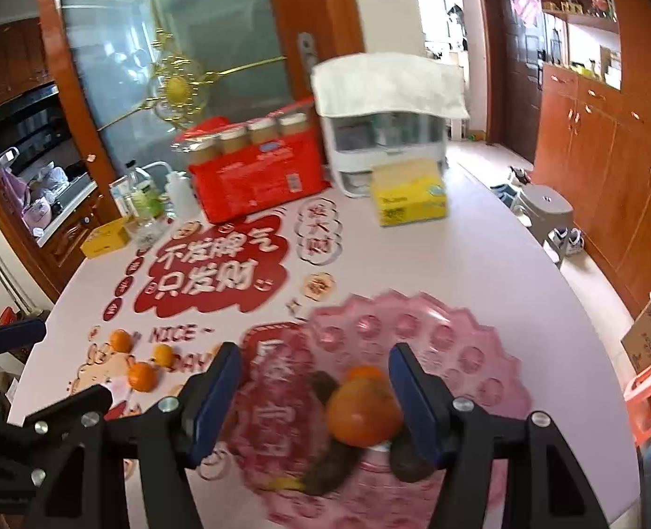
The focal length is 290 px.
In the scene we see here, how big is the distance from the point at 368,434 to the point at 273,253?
0.369 m

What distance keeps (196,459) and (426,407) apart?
0.226ft

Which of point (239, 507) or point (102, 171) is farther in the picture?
point (102, 171)

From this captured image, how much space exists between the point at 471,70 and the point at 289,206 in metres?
3.017

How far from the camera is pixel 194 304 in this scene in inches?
17.52

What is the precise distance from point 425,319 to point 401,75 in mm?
431

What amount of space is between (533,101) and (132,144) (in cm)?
301.5

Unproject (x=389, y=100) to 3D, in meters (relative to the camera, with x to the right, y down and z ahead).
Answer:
(0.116, -0.292, 0.441)

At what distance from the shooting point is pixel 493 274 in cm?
39.3

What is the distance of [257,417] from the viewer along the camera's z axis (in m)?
0.237

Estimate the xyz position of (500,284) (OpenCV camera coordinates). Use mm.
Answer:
(265, 28, 377)

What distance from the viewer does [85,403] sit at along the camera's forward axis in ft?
0.292

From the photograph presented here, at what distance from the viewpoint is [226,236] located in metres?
0.580

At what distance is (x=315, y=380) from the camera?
0.275 m

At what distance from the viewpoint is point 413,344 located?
302 mm

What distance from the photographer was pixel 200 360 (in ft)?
1.182

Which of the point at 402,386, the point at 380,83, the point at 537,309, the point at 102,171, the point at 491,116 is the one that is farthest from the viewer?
the point at 491,116

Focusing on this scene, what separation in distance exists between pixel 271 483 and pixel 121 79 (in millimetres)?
931

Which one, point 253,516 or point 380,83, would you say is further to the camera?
point 380,83

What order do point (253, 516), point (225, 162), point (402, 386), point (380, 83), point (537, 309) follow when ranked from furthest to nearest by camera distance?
point (225, 162), point (380, 83), point (537, 309), point (253, 516), point (402, 386)

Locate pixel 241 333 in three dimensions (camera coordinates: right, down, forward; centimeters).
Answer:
(-12.0, 9.8, 38.8)

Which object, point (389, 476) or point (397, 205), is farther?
point (397, 205)

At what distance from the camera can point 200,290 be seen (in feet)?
1.535
